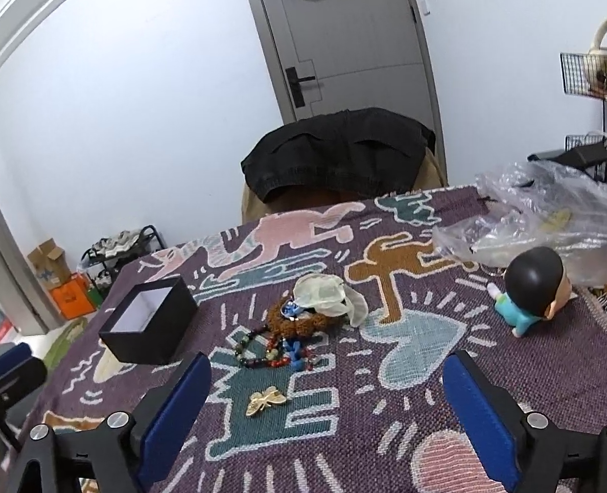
- The spot at pixel (506, 191) and the spot at pixel (441, 465): which of them is farther from the lens?
- the spot at pixel (506, 191)
- Is the separation between the spot at pixel (476, 427) and the camera under 2 inches?
- no
- how far the spot at pixel (514, 212) from the spot at pixel (472, 84)
- 46.2 inches
- Measure the spot at pixel (476, 427) to the spot at pixel (177, 55), straight line.
- 78.9 inches
- camera distance: the spot at pixel (177, 55) less than the spot at pixel (472, 84)?
- no
- For this image, is the spot at pixel (514, 212) less than 20 inches away from the camera?
- yes
- Say the depth of the spot at pixel (415, 27).
- 54.8 inches
- Give an estimate of the distance between the spot at pixel (415, 27) and the spot at pixel (441, 465).
- 76.4 inches
